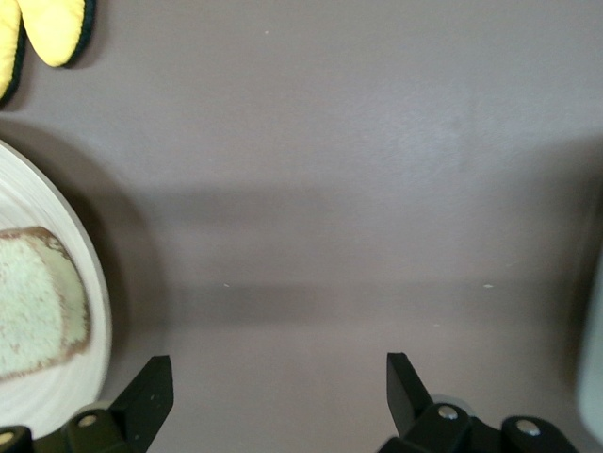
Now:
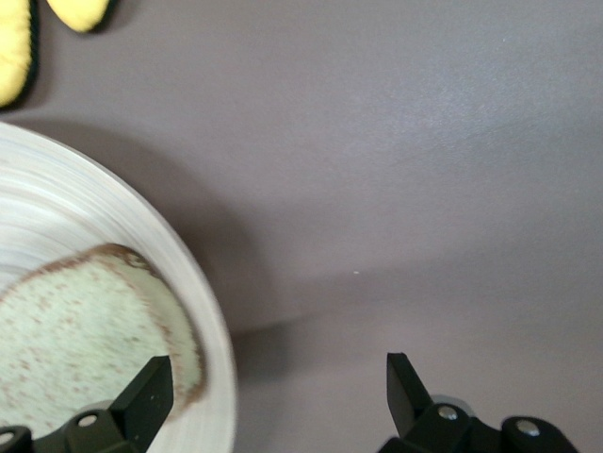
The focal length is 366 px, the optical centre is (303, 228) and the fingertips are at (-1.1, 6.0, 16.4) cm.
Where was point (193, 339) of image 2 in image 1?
[84, 308]
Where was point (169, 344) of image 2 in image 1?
[62, 309]
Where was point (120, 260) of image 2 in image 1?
[42, 241]
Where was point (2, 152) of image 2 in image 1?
out of view
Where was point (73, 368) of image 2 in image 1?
out of view
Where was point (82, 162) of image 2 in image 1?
[20, 162]
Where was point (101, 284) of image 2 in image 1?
[24, 256]
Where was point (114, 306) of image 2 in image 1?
[30, 273]
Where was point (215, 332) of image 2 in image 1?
[100, 306]
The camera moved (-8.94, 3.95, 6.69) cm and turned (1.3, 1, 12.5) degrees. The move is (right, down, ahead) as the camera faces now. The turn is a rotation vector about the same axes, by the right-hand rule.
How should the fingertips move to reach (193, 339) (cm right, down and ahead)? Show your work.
Match in image 1: (84, 308)
Lens distortion: small
Corrected for the turn = (84, 308) rotated by (-1.3, -1, -12.5) degrees = (98, 365)
Disparity in x = 98 − 193 = -95 px
Pixels from centre = 98 − 303 = -205 px
Depth = (focal length × move right − pixels from centre × move ahead) ÷ disparity = (366 × (-8.94) − (-205) × 6.69) ÷ (-95) = (-3272.04 − (-1371.45)) ÷ (-95) = -1900.59 ÷ (-95) = 20.0 cm
Right of the camera = (x − centre x) × depth ÷ focal length = (193 − 303) × 20.0 ÷ 366 = -6.0 cm
Down from the camera = (y − centre y) × depth ÷ focal length = (339 − 228) × 20.0 ÷ 366 = 6.1 cm
Offset = (right, down, depth) − fingertips = (-6.0, 6.1, 20.0) − (-1.1, 6.0, 16.4) = (-4.9, 0.1, 3.6) cm
Would closing now pinch that exact spot? no
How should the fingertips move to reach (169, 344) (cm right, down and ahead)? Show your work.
Match in image 1: (62, 309)
Lens distortion: small
Corrected for the turn = (62, 309) rotated by (-1.3, -1, -12.5) degrees = (76, 371)
Disparity in x = 76 − 169 = -93 px
Pixels from centre = 76 − 303 = -227 px
Depth = (focal length × move right − pixels from centre × move ahead) ÷ disparity = (366 × (-8.94) − (-227) × 6.69) ÷ (-93) = (-3272.04 − (-1518.63)) ÷ (-93) = -1753.41 ÷ (-93) = 18.9 cm
Right of the camera = (x − centre x) × depth ÷ focal length = (169 − 303) × 18.9 ÷ 366 = -6.9 cm
Down from the camera = (y − centre y) × depth ÷ focal length = (344 − 228) × 18.9 ÷ 366 = 6.0 cm
Offset = (right, down, depth) − fingertips = (-6.9, 6.0, 18.9) − (-1.1, 6.0, 16.4) = (-5.8, 0.0, 2.5) cm
Would closing now pinch that exact spot? no
